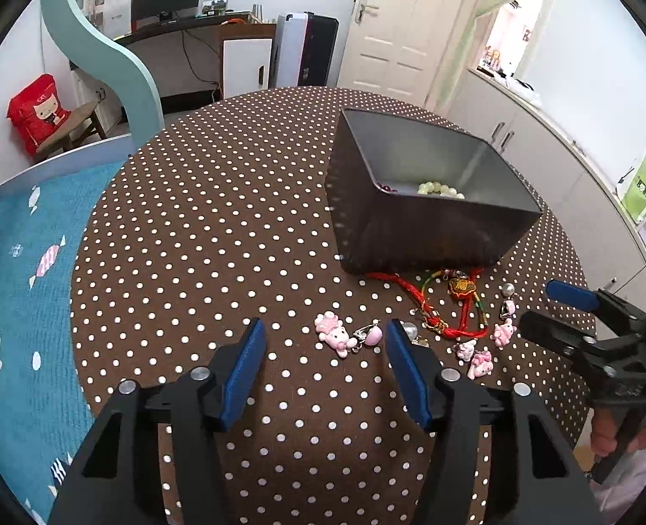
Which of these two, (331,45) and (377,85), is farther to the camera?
(377,85)

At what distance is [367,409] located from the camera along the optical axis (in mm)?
120

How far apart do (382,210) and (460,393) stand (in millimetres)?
87

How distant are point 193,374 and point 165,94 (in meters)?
2.382

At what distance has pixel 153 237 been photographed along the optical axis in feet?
0.510

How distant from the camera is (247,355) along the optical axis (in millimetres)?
90

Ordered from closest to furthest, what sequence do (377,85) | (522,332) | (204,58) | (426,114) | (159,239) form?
(522,332), (159,239), (426,114), (204,58), (377,85)

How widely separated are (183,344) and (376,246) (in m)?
0.121

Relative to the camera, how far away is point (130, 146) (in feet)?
1.784

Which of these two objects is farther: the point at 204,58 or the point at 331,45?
the point at 204,58

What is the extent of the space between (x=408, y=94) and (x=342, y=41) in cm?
75.6

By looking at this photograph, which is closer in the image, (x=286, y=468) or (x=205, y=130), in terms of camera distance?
(x=286, y=468)

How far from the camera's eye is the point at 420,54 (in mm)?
1519

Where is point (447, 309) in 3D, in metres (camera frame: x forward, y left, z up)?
(0.162, -0.085, -0.033)

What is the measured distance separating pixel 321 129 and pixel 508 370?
11.54 inches

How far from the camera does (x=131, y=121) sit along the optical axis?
47.9cm

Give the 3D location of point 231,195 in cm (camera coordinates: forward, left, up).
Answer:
(18.8, 7.1, 5.1)

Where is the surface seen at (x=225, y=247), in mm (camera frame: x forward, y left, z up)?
(161, 64, 9)

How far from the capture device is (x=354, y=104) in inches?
12.93

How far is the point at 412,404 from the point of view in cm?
7.3

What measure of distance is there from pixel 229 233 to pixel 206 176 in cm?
6.9

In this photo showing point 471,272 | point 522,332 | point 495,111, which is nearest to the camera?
point 522,332

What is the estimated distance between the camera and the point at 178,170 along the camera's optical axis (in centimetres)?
19.7
